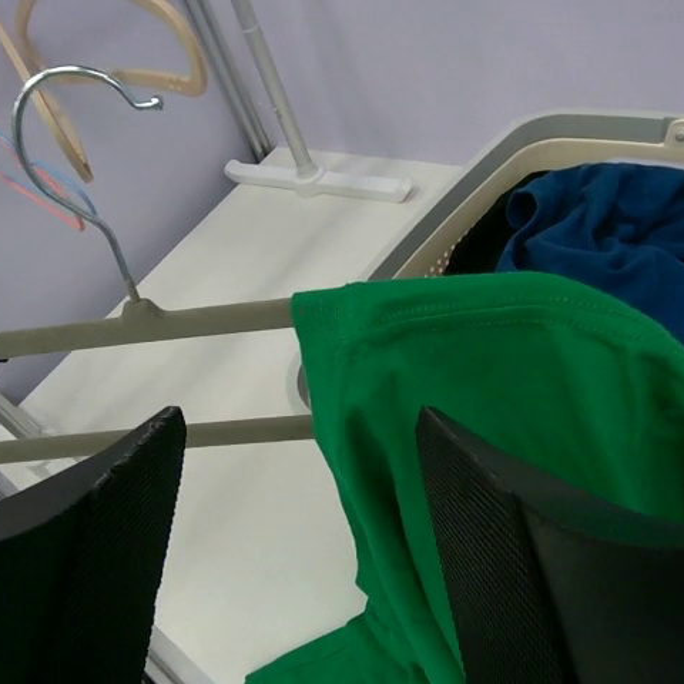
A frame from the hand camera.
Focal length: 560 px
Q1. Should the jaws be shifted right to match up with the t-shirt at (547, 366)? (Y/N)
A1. Y

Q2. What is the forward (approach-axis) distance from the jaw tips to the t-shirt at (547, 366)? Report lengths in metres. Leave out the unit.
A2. 0.036

